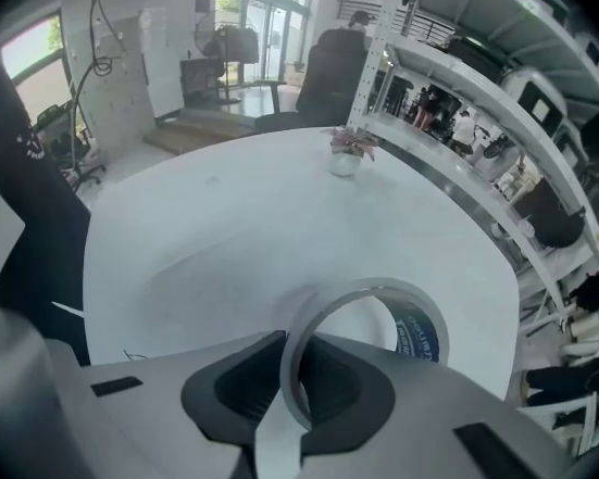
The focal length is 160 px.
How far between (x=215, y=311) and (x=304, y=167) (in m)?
0.240

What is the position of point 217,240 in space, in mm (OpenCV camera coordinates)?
(-83, 0, 159)

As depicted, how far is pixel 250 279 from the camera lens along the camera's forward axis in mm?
140

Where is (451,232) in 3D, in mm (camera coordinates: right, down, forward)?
(265, -16, 228)

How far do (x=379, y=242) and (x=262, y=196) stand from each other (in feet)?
0.516

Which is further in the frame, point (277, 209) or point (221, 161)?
point (221, 161)

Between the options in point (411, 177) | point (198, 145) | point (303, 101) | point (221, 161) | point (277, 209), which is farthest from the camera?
point (198, 145)

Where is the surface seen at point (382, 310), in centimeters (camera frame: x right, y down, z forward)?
(7.8, 6.6, 13.7)

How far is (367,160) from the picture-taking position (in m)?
0.324

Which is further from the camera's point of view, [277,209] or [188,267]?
[277,209]

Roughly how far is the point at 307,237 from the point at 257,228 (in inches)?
2.15

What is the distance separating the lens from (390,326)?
0.130 meters

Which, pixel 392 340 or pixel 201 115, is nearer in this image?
pixel 392 340

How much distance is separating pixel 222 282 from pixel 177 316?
4.9cm

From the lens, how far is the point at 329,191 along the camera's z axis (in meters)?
0.231

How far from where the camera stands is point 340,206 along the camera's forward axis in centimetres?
21.5

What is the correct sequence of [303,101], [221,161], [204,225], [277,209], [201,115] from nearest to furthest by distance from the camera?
[204,225] → [277,209] → [221,161] → [303,101] → [201,115]

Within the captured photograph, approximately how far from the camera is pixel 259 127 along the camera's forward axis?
0.912m

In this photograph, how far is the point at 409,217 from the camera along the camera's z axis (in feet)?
0.748

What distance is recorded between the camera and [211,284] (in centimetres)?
13.2

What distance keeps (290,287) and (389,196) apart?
0.226 metres

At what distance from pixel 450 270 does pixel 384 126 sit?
0.676 metres

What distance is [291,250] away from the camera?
164 mm
